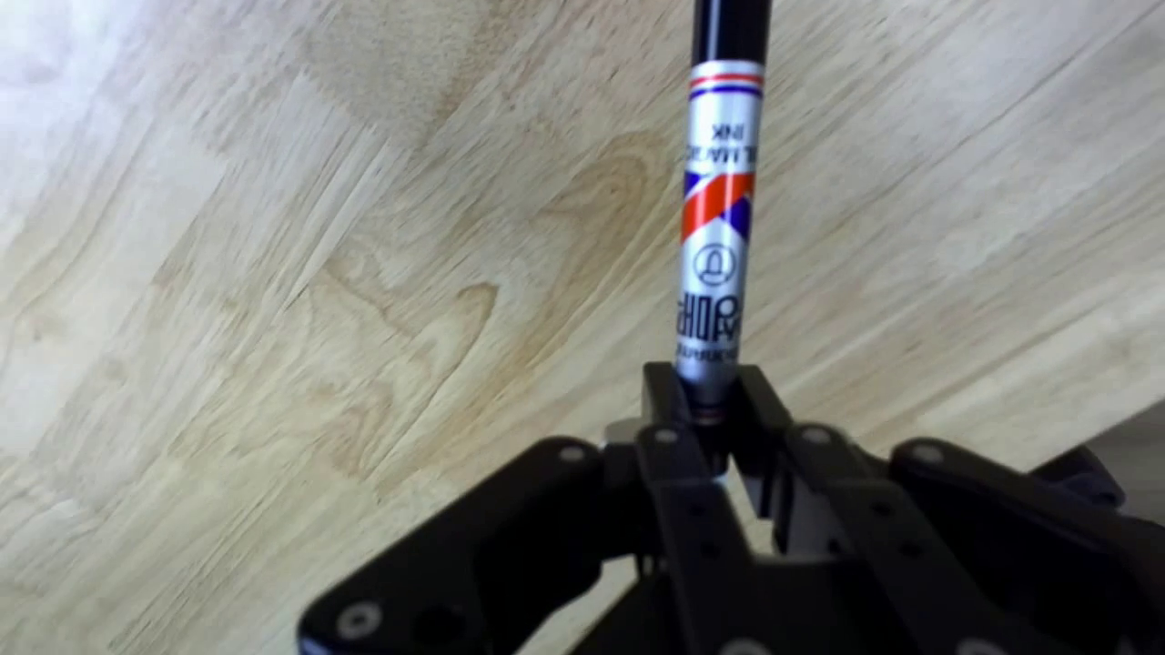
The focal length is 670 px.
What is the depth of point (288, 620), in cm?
42.5
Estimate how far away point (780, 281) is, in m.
0.290
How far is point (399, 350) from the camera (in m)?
0.315
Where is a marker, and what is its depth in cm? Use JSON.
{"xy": [730, 44], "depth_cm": 13.3}
